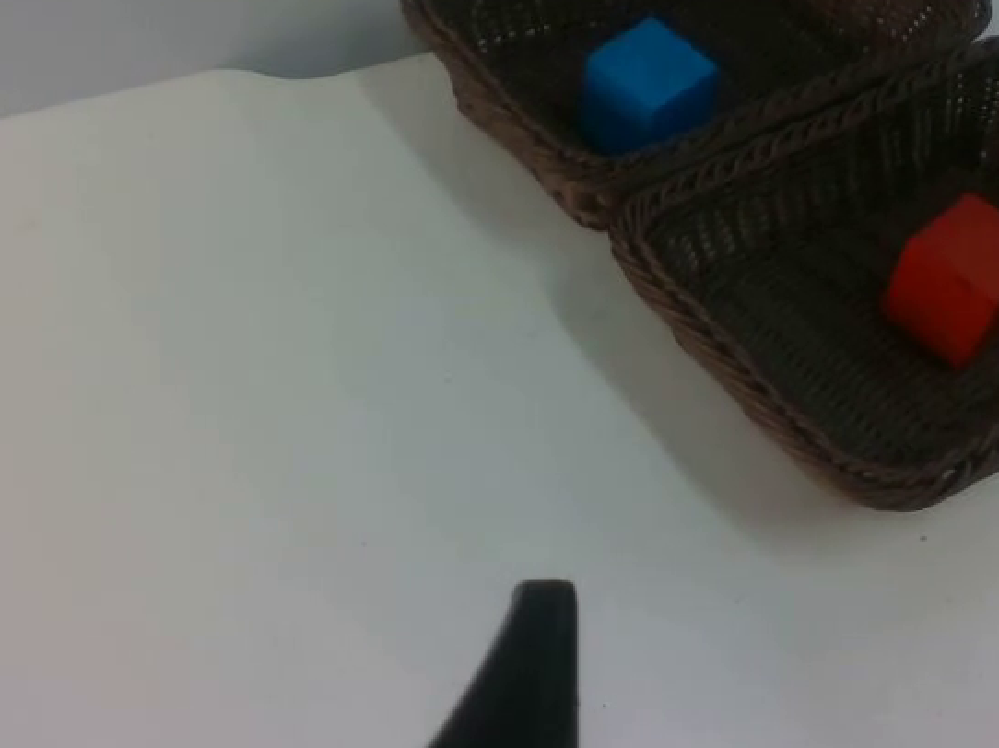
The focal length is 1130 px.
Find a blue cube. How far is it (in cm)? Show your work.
Pixel: (649, 85)
Edge pixels: (579, 126), (705, 55)
Size in the image = √((705 - 579)² + (126 - 55)²) = 145 px
True size ≈ 7.6 cm
Distance = focal length · true size / size in the image = 1130 · 7.6 / 145 = 59.2 cm
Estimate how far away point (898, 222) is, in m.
0.594
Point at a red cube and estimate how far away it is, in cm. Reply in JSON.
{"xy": [963, 275], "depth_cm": 50.2}
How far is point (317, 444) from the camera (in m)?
0.506
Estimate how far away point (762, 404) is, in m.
0.455
